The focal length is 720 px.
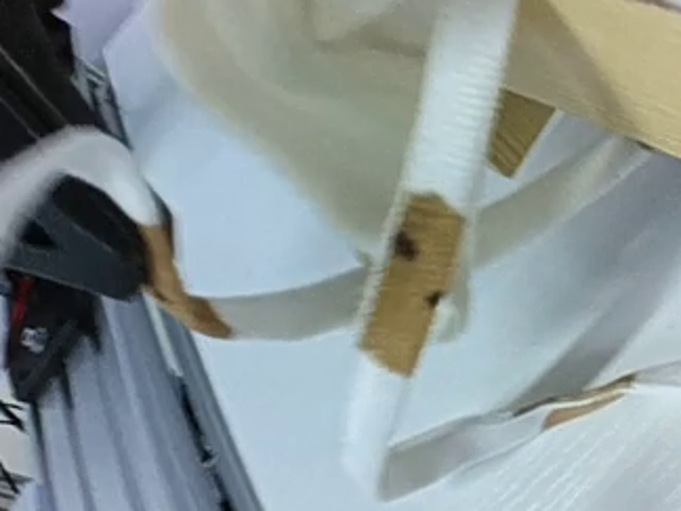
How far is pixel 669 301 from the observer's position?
0.549 feet

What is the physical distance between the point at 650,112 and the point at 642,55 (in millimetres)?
15

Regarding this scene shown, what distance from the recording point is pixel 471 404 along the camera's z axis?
195 millimetres

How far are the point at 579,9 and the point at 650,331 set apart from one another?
100mm

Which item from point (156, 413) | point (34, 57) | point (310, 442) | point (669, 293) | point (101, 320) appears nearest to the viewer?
point (34, 57)

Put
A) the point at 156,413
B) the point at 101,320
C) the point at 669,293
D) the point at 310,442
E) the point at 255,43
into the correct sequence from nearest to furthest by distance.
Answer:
1. the point at 255,43
2. the point at 669,293
3. the point at 310,442
4. the point at 156,413
5. the point at 101,320

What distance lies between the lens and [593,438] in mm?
168

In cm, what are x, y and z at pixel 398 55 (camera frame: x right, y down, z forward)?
(0.9, -3.1, 10.9)

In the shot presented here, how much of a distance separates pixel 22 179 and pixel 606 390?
0.451 feet

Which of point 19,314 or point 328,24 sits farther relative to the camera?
point 19,314

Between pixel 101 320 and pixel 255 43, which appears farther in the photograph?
pixel 101 320

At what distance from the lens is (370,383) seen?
12.1 cm

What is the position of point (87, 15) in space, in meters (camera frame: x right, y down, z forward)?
(-0.202, -0.183, 0.523)

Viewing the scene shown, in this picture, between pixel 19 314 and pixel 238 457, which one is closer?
pixel 238 457

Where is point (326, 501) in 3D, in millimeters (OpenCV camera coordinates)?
(-5, 76, 216)

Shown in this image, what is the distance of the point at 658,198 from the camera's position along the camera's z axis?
0.179 meters

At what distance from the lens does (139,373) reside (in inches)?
11.70

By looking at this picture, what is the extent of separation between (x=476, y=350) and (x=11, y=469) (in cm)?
27.4

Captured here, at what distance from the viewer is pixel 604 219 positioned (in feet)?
0.619

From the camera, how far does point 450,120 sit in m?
0.102

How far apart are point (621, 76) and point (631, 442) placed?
95 mm

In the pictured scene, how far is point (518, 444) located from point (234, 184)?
0.611 ft

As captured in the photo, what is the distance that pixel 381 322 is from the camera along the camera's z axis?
0.378ft
